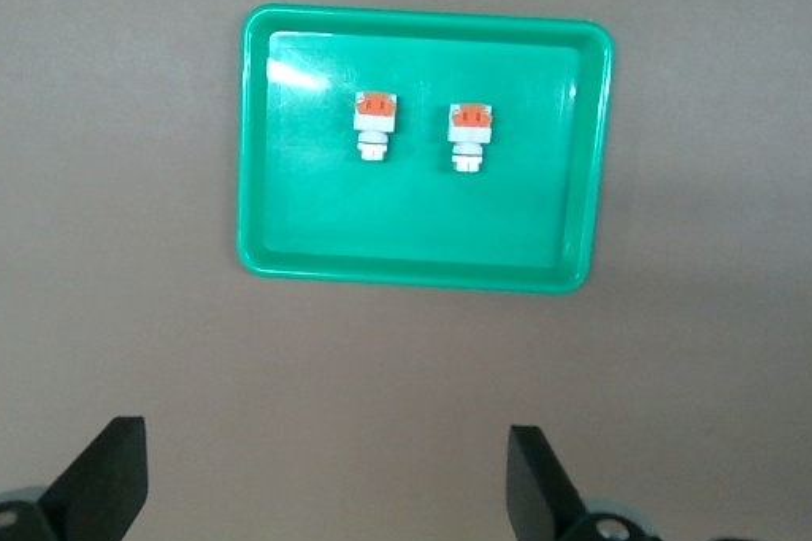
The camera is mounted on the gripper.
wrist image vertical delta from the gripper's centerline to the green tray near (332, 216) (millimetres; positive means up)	+34
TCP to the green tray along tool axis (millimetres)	447
